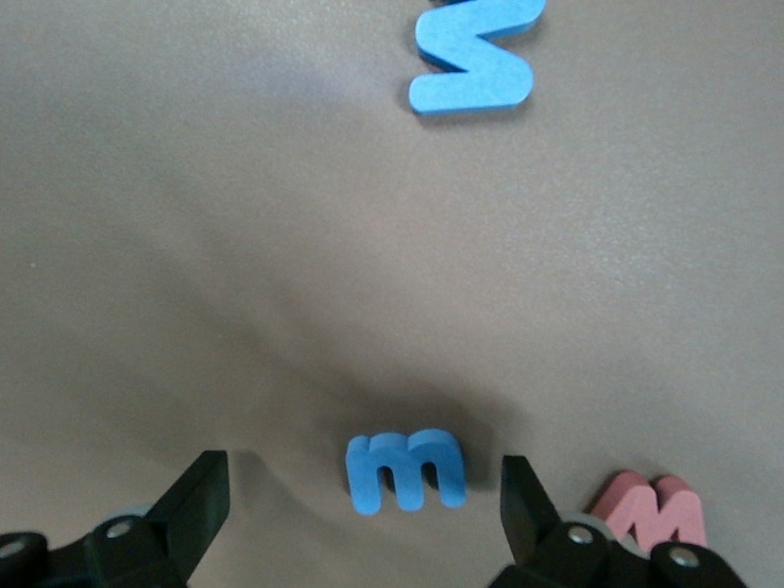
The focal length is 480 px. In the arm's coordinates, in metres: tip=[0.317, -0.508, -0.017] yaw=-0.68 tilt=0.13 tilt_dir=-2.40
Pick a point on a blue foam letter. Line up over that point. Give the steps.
Blue foam letter: pixel (404, 453)
Going straight down, the gripper lands at: (366, 478)
Offset right in the picture ≈ 0.013 m
Offset up in the picture ≈ 0.017 m
Picture right, in the arm's axes = (cos(yaw), sin(yaw)) = (cos(-0.68), sin(-0.68)) = (0.778, -0.629)
Picture up, in the arm's axes = (-sin(yaw), cos(yaw)) = (0.629, 0.778)
Move = offset right × picture right + offset up × picture up = 0.013 × (0.778, -0.629) + 0.017 × (0.629, 0.778) = (0.021, 0.005) m
Target = tip + move = (0.317, -0.508) + (0.021, 0.005) = (0.338, -0.503) m
Length of the move = √(0.021² + 0.005²) = 0.022 m
Lined up before moving (within 0.02 m)? 0.022 ≥ 0.02, so no
